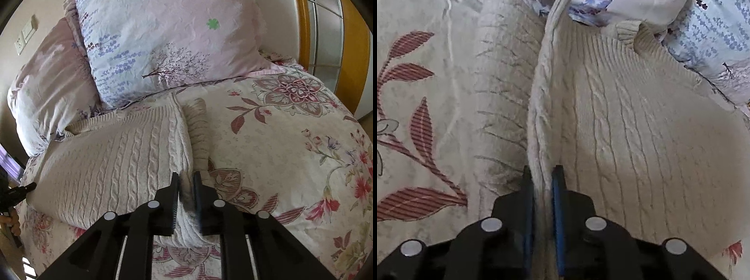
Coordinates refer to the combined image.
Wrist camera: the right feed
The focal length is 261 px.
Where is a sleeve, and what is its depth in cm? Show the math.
Pixel: (498, 71)
Opposite edges: (473, 100), (528, 108)
Size in the image = √((528 − 473)² + (108 − 100)²) = 56 px
Actual size ≈ 3.1 cm
Distance from the camera = focal length × actual size ÷ size in the image = 261 × 3.1 ÷ 56 = 14.4 cm
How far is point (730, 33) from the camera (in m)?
0.321
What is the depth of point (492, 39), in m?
0.156
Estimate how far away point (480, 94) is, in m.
0.141
